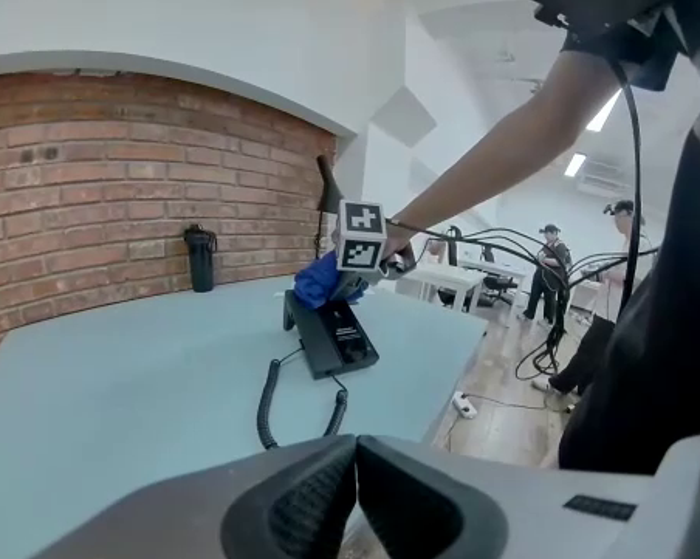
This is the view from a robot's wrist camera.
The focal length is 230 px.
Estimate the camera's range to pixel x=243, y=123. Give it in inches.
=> 29.0 in
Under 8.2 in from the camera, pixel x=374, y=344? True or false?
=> false
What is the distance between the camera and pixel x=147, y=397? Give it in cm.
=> 24.1 cm
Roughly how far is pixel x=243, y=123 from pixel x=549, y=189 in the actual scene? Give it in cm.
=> 498.5 cm
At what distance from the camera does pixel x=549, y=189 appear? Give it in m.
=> 3.486 m
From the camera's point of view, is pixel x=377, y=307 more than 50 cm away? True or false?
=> true
